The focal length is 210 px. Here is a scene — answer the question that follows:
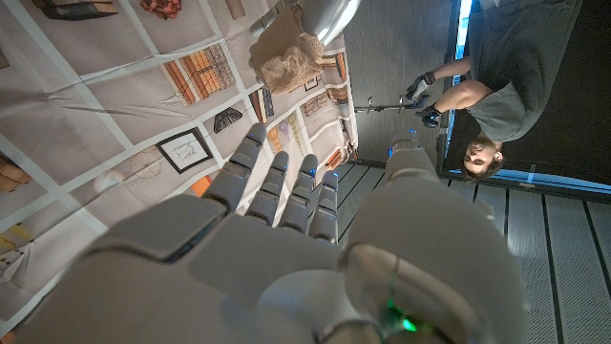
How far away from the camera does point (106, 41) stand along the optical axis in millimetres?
450

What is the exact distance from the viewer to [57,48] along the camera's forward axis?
40.4 cm

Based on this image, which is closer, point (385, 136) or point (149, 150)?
point (149, 150)

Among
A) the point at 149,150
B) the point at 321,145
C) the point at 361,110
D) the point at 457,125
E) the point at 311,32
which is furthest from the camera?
the point at 361,110

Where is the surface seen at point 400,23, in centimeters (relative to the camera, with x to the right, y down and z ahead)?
(70.1, -111.2, 164.0)

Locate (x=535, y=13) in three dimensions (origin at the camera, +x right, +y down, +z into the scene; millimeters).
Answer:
(843, -572, 797)

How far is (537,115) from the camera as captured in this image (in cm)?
94.6

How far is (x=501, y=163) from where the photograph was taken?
1286 millimetres

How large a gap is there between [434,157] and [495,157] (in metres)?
0.713

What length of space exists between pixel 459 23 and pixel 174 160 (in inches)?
74.38

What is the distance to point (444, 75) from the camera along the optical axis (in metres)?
1.414

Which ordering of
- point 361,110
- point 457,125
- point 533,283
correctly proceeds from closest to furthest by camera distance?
point 533,283, point 457,125, point 361,110

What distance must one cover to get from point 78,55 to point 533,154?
2.414m

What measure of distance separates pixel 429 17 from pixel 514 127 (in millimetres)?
1001

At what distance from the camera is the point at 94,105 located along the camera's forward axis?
1.521 ft

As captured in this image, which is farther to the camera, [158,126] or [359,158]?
[359,158]

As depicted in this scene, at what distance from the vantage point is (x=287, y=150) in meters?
0.893

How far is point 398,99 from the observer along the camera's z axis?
1924 millimetres

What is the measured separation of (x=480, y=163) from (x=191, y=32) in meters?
1.633

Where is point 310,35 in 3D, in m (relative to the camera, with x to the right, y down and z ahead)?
(0.001, -0.137, 0.220)

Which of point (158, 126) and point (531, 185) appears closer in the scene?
point (158, 126)

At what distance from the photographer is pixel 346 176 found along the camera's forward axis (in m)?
2.355

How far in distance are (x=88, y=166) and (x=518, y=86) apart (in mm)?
1526
